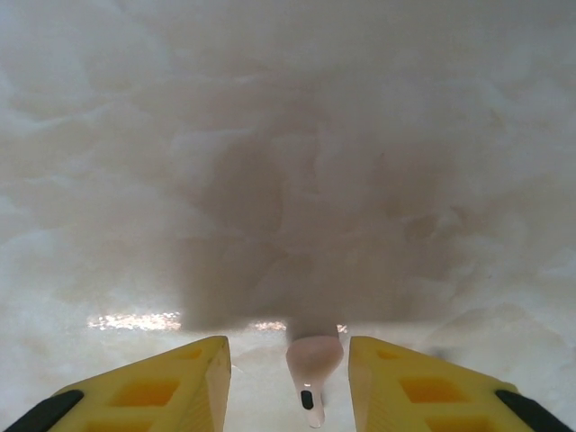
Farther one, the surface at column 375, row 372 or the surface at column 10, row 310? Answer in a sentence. Seen from the camera, of the surface at column 375, row 372 and the surface at column 10, row 310 the further one is the surface at column 10, row 310.
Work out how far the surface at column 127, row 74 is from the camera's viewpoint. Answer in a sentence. The range from the camera to the surface at column 127, row 74 is 8.7 centimeters.
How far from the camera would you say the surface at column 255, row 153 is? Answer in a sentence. The camera is separated from the surface at column 255, row 153 by 9.2 centimeters.
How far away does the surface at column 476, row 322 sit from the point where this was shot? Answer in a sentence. The z-distance from the camera to the surface at column 476, row 322 is 10.6 centimeters.
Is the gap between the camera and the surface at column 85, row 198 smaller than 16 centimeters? yes
